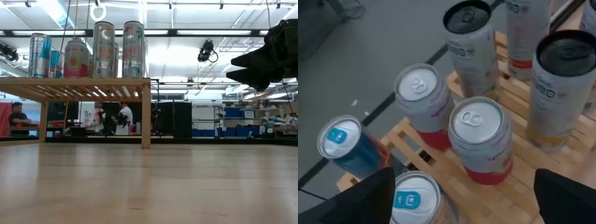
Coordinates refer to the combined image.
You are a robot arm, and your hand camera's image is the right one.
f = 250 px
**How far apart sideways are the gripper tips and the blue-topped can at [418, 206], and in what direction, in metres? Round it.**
0.04 meters left

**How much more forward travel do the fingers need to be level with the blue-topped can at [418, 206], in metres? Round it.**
0.08 meters

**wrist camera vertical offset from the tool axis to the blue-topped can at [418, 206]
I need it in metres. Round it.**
0.07 meters down

